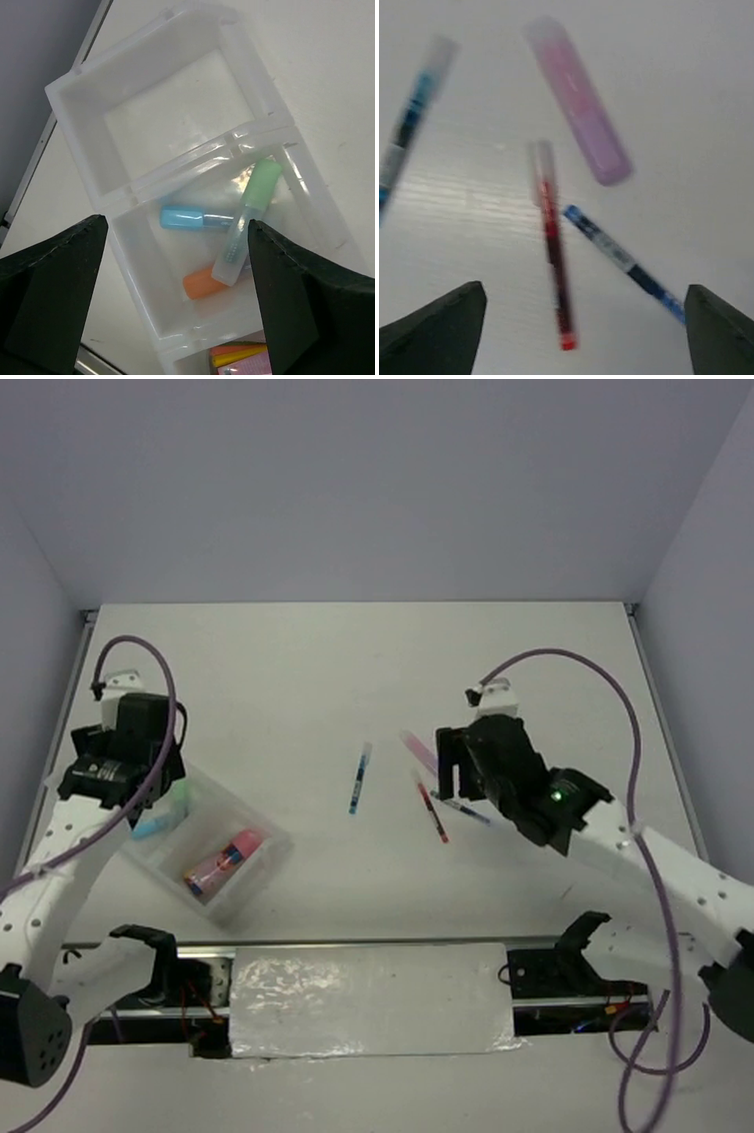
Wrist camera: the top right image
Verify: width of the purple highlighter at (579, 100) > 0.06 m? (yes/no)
no
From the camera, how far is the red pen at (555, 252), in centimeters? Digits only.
29.3
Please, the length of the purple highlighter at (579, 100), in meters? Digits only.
0.127
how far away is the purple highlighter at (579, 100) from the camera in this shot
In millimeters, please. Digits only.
299
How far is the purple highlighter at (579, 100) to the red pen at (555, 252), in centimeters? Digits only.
10.4
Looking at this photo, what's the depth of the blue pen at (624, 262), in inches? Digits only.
11.4
